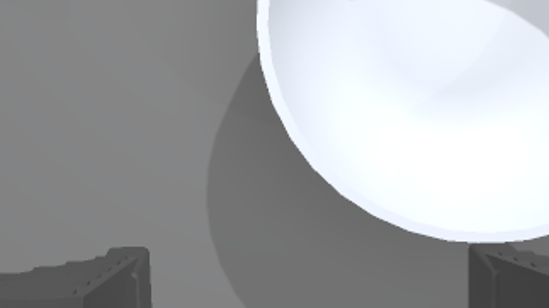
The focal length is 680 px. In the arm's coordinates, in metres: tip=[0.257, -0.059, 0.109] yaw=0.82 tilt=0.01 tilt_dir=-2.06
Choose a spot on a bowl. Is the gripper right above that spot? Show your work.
Bowl: at (497, 7)
Where the gripper would land: (289, 185)
Offset right in the image ~ 0.063 m
Offset up in the image ~ 0.054 m
Image right, in the arm's axes = (cos(yaw), sin(yaw)) = (cos(0.82), sin(0.82)) = (0.682, 0.731)
Image up, in the arm's axes = (-sin(yaw), cos(yaw)) = (-0.731, 0.682)
Move = offset right * image right + offset up * image up = 0.063 * (0.682, 0.731) + 0.054 * (-0.731, 0.682) = (0.003, 0.083) m
New position = tip + move = (0.257, -0.059) + (0.003, 0.083) = (0.260, 0.024) m
Distance to move = sqrt(0.003**2 + 0.083**2) = 0.083 m
Lined up (within 0.02 m)? 0.083 >= 0.02, so no
